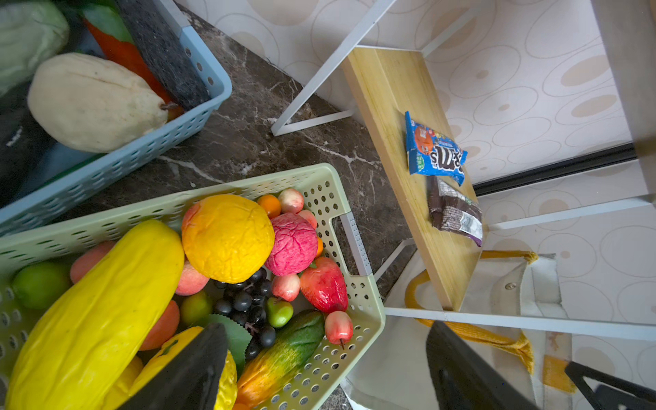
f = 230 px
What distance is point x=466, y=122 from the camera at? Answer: 20.1 inches
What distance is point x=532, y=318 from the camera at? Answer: 7.7 inches
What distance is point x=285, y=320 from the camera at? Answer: 10.4 inches
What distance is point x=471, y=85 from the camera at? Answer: 16.7 inches
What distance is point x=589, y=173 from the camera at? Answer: 23.2 inches
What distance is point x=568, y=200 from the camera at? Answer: 23.9 inches
